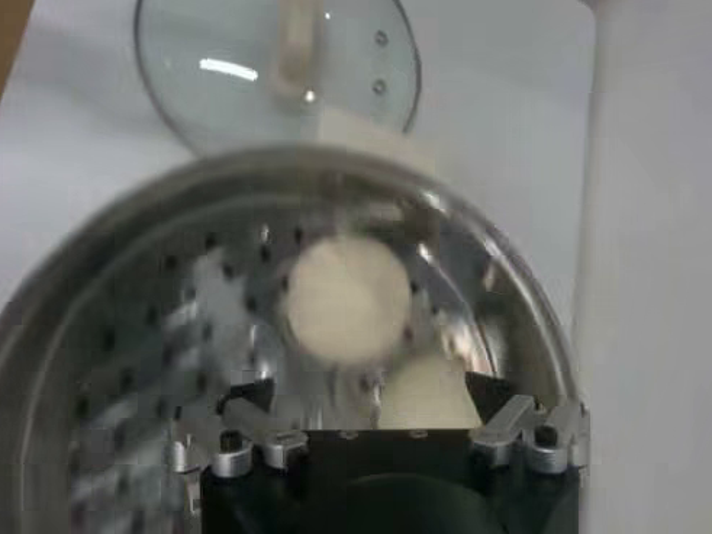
In the depth comparison of the back baozi seen at (429, 392) and point (274, 456), the closer one is point (274, 456).
Of point (614, 180) and point (116, 47), the more distant from the viewpoint is point (614, 180).
For point (90, 200) versus point (71, 504), the deeper object is point (90, 200).
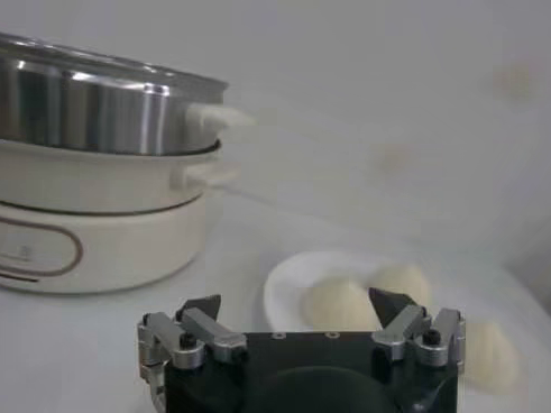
Of point (366, 28) and point (367, 386), the more distant from the viewpoint is point (366, 28).
For point (424, 233) versus point (185, 350), the deeper object is point (424, 233).
